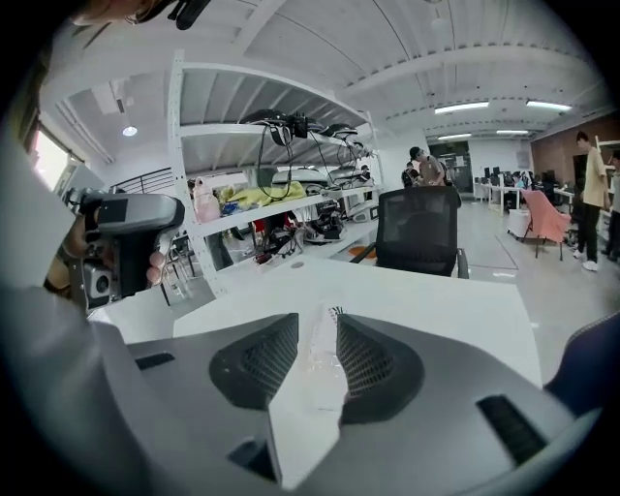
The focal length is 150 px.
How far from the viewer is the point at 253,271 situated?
0.883m

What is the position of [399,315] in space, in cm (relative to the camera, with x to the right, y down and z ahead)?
(18.1, 15.3, 26.8)

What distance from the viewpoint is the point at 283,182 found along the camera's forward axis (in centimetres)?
100.9

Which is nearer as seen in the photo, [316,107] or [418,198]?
[418,198]

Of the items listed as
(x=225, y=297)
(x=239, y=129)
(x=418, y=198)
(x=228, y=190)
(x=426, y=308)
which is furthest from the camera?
(x=228, y=190)

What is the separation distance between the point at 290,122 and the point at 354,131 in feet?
2.552

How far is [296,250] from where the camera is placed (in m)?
0.974

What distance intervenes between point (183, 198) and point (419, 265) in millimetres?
1209

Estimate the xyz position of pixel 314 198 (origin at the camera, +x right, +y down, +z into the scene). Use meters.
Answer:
(-0.002, -0.282, 0.883)

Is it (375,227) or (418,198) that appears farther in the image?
(375,227)

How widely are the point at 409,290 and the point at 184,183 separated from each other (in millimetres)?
819

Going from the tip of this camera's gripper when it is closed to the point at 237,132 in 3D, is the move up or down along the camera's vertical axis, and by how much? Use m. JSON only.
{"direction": "up", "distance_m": 0.568}

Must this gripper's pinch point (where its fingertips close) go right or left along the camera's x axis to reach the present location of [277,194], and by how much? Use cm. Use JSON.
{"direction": "left", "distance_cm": 19.5}

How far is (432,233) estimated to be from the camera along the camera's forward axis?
2.262 feet

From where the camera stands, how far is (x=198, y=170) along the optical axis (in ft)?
2.675

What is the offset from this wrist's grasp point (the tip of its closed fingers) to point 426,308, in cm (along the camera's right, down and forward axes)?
(25.1, 8.9, 15.1)

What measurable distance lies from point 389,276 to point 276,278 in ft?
1.304

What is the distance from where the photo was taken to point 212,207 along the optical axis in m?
0.539

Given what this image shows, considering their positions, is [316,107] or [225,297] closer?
[225,297]

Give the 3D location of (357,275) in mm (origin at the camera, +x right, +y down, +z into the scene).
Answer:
(138, 102, 450)

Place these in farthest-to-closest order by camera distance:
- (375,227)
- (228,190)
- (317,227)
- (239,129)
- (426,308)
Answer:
(375,227) → (317,227) → (228,190) → (239,129) → (426,308)

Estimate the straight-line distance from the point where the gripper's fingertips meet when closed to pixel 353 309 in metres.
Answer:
0.259

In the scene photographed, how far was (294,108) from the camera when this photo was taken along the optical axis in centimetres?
99.9

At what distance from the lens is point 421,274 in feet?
1.185

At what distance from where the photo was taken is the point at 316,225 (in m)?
1.342

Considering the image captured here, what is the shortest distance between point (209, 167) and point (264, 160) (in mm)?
458

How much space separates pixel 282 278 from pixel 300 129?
76.7 cm
